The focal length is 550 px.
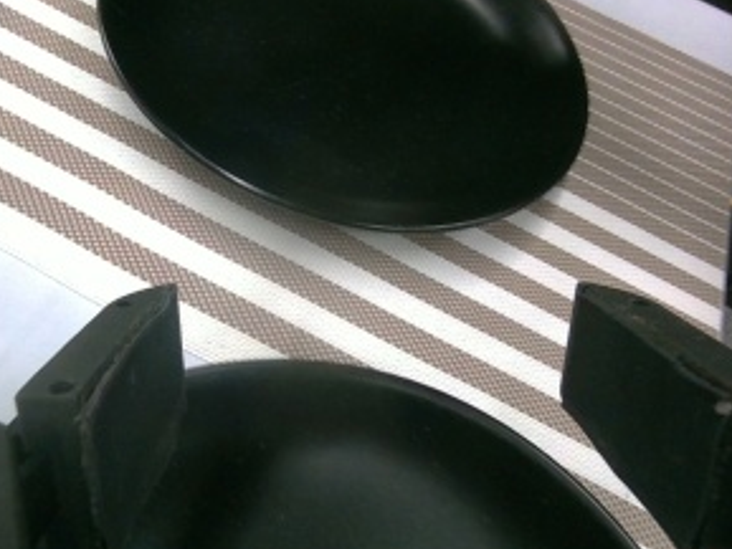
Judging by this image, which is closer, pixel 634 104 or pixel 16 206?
pixel 16 206

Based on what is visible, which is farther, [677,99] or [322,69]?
[677,99]

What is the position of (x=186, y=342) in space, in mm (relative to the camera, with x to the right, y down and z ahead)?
(-59, 22, 175)

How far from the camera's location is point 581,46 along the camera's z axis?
1.056ft

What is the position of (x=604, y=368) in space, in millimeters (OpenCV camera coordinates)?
(38, 15, 91)

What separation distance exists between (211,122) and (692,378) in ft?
0.594

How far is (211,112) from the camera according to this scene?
0.692 feet

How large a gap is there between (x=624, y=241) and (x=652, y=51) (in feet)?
0.502

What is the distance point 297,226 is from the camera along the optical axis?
20.9 cm

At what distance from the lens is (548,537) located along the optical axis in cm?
15.0

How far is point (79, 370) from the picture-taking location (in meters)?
0.066

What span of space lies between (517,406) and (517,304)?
4.1 centimetres

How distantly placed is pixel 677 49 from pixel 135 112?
318 millimetres

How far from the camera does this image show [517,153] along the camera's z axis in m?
0.240

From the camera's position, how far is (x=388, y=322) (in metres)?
0.200

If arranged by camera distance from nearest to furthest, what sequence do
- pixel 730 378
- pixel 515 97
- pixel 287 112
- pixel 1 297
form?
1. pixel 730 378
2. pixel 1 297
3. pixel 287 112
4. pixel 515 97

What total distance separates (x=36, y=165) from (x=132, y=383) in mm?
154

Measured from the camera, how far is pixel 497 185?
22.2 centimetres

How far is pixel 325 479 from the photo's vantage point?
14.5 cm

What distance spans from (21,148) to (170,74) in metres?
0.062

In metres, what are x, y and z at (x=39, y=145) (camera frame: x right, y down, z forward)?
(-0.121, -0.048, 0.193)

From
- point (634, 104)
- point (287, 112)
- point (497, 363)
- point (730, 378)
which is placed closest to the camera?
point (730, 378)

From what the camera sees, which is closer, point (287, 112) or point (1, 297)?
point (1, 297)
